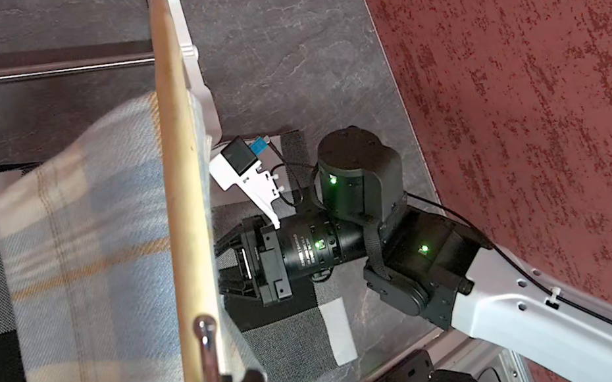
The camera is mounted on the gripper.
The spot at (251, 96) is it farther from camera than the spot at (505, 147)? Answer yes or no.
No
Depth check: which is nearer the camera, the spot at (445, 134) or the spot at (301, 104)? Answer in a sentence.
For the spot at (445, 134) versus the spot at (301, 104), closer to the camera is the spot at (301, 104).
From this vantage point, how far off is the spot at (177, 196) in metres? Tell me briefly.
The camera depth at the spot at (177, 196) is 0.110 metres.
